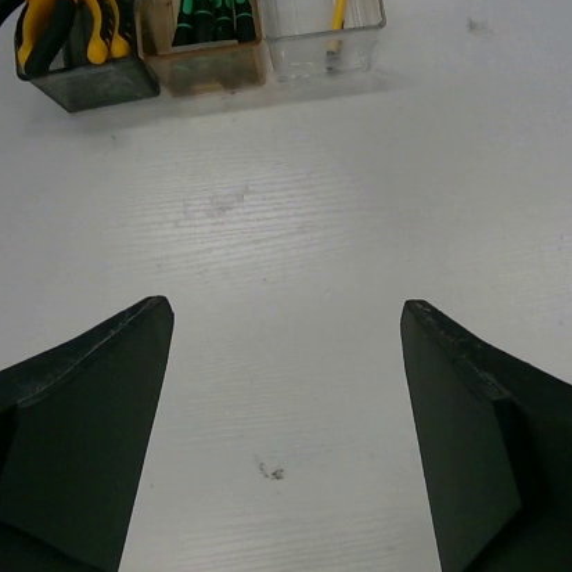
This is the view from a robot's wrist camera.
**Question:** Sweeping sideways from the photo's centre, which direction gets you to the smoky bin located at (76, 74) before you hit the edge, right or left?
**Answer:** left

**Question:** To tow the smoky bin located at (76, 74) closer to the centre of the photo, which side of it should the rope be tied to, right or left?
**Answer:** right

